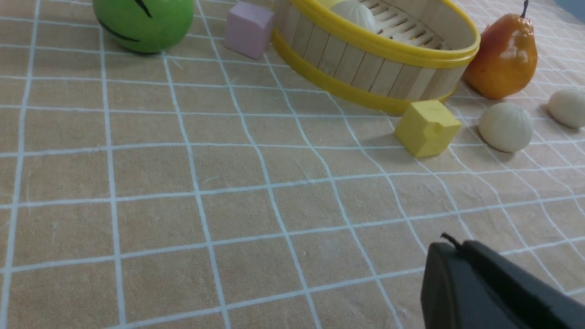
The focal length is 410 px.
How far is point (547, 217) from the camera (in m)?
0.349
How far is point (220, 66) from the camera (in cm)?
36.2
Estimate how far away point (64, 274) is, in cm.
20.1
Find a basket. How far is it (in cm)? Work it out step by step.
Position in the image: (395, 67)
Endpoints: (281, 57), (473, 57)
Span in the image = 473 - 281 = 192 px
Actual span ≈ 18.1 cm
Depth = focal length × actual span / span in the image = 410 × 18.1 / 192 = 38.7 cm
